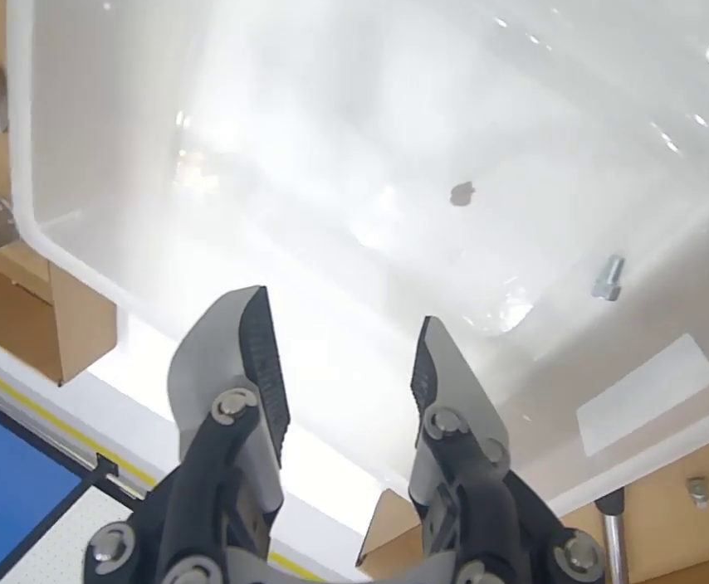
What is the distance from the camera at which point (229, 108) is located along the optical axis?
22.7 centimetres

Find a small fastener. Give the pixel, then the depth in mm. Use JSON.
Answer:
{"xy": [696, 489], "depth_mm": 234}

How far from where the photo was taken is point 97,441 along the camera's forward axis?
1.568 metres

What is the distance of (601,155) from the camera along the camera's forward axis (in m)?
0.191

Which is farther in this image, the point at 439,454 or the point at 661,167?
the point at 661,167

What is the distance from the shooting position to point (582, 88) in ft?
0.597

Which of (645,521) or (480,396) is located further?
(645,521)

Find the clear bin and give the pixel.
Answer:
(376, 94)

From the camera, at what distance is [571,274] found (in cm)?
21.6

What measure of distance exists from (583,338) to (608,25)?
0.487 feet

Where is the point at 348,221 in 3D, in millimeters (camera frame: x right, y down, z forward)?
(-4, -41, 239)

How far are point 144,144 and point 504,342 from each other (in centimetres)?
25.1

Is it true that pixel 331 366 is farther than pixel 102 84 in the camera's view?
Yes

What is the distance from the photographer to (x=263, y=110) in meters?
0.223

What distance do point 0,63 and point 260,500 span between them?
13.68 inches

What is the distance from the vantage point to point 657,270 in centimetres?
20.2

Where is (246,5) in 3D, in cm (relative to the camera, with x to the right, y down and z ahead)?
(-5.4, -14.3, 20.1)

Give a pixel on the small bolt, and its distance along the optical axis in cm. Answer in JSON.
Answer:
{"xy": [609, 277], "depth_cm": 21.1}

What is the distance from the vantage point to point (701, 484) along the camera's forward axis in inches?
9.23

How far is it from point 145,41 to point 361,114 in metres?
0.122

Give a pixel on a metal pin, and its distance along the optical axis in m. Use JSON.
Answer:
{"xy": [616, 543], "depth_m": 0.267}
